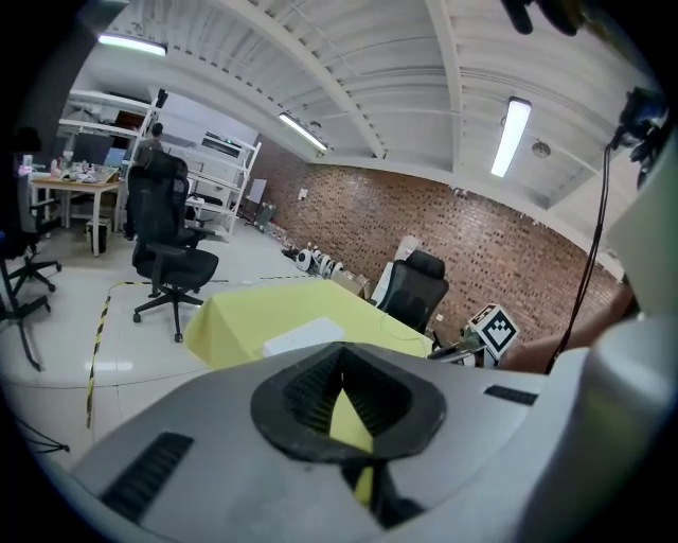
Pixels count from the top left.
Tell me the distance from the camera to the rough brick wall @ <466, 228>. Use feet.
6.7
